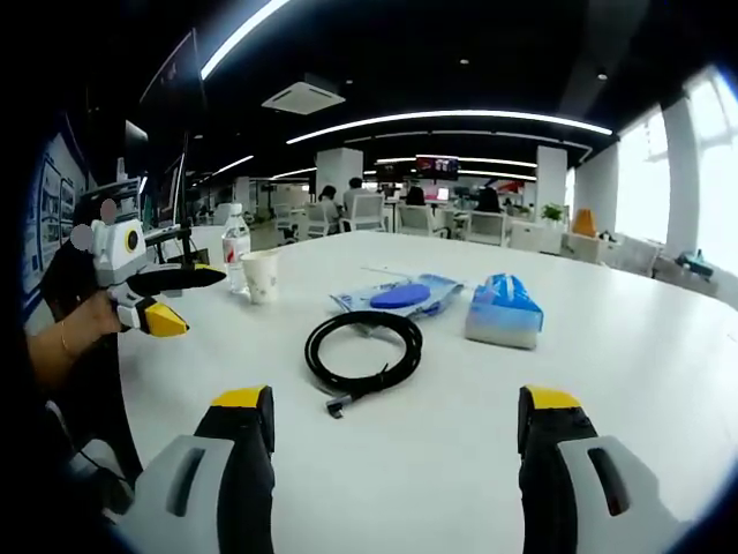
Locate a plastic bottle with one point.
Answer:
(236, 263)

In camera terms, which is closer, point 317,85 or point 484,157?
point 317,85

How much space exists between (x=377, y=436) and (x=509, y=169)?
5.605m

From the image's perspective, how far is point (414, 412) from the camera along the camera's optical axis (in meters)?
0.196

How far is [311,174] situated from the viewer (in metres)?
4.547

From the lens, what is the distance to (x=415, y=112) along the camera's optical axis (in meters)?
3.247

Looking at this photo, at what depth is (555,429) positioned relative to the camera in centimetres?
6.2

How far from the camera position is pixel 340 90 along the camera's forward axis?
101.45 inches

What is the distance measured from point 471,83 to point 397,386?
3.696 metres

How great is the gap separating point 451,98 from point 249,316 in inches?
153.25

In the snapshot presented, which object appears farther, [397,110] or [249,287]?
[397,110]

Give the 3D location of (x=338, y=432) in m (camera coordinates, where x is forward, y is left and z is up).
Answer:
(0.171, 0.043, -0.123)

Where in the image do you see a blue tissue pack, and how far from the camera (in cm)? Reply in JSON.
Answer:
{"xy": [504, 312], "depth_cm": 28.5}

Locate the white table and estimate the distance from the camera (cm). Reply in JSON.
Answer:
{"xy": [461, 426], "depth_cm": 17.7}

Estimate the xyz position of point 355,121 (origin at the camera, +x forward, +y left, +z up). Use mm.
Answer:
(3412, 577, 2677)

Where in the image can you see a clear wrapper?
(400, 296)

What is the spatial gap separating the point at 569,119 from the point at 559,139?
0.824 m

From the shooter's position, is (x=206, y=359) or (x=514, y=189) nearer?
(x=206, y=359)

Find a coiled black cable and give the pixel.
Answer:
(360, 352)

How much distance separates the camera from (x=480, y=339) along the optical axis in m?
0.305

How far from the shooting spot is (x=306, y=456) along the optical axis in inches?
5.62

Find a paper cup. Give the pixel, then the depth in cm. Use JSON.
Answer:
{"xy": [263, 277], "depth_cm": 37.7}

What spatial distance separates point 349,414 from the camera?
19.1cm
